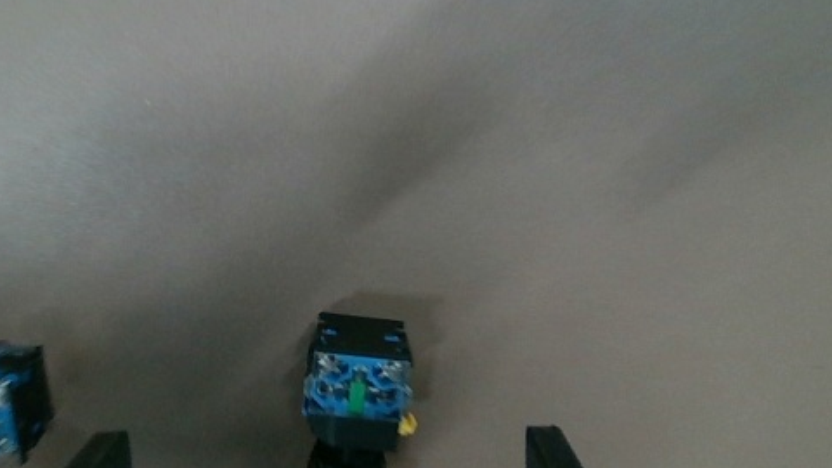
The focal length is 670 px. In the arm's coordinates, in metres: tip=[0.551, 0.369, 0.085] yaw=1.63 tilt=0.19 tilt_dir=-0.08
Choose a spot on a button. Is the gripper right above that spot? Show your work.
Button: pixel (356, 423)
Going straight down, the gripper lands at: (347, 286)
Gap right in the image ≈ 0.004 m
Gap up in the image ≈ -0.037 m
Image right, in the arm's axes = (cos(yaw), sin(yaw)) = (cos(1.63), sin(1.63)) = (-0.059, 0.998)
Image up, in the arm's axes = (-sin(yaw), cos(yaw)) = (-0.998, -0.059)
Move = gap right × image right + gap up × image up = 0.004 × (-0.059, 0.998) + (-0.037) × (-0.998, -0.059) = (0.037, 0.006) m
New position = tip + move = (0.551, 0.369) + (0.037, 0.006) = (0.588, 0.375) m
Length of the move = √(0.037² + 0.006²) = 0.037 m
Lined up (within 0.02 m)? 0.037 ≥ 0.02, so no
